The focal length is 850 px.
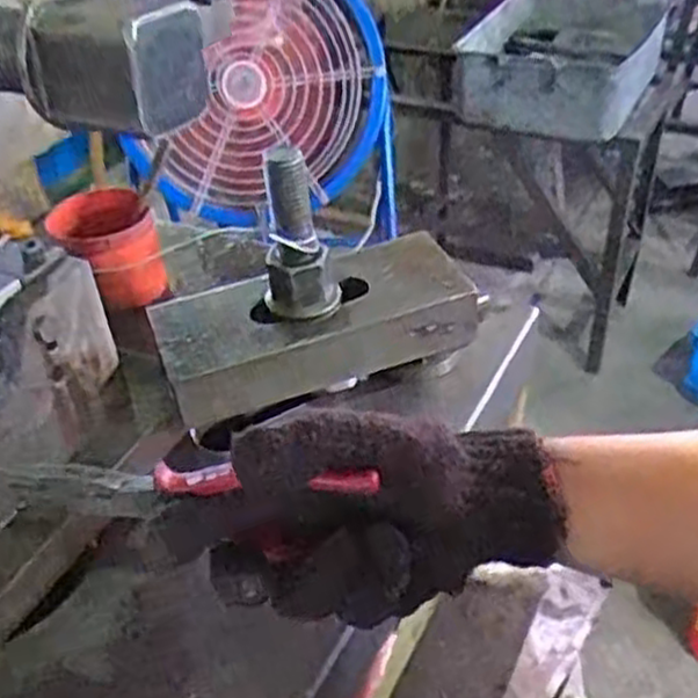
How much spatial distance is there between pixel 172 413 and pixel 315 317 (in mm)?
115

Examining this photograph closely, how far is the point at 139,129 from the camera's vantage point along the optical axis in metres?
0.215

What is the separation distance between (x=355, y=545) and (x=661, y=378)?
178.6 centimetres

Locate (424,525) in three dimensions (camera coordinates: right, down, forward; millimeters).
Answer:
(33, 78, 371)

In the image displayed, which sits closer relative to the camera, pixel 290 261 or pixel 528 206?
pixel 290 261

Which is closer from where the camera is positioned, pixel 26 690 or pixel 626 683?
pixel 26 690

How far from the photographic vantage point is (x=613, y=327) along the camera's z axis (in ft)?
7.248

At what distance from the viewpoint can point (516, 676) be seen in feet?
1.852

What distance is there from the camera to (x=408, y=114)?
2.209 m

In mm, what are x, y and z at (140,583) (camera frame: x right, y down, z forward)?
(-116, 131, 468)

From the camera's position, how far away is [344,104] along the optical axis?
156.3 centimetres

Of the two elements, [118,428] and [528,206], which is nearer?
[118,428]

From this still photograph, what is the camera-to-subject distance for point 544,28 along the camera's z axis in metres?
2.042

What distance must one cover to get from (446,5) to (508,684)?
6.690 ft

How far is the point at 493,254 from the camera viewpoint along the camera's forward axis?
7.778ft

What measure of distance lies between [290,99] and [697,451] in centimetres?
123.5

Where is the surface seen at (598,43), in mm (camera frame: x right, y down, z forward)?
(539, -657, 1900)

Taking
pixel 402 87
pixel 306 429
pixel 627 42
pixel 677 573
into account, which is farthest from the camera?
pixel 402 87

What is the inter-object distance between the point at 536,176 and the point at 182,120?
229.8cm

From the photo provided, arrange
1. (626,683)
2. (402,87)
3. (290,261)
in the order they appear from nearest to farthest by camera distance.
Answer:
(290,261) → (626,683) → (402,87)

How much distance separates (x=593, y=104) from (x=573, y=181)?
36.15 inches

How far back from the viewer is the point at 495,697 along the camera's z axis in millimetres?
560

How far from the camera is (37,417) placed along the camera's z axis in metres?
0.479
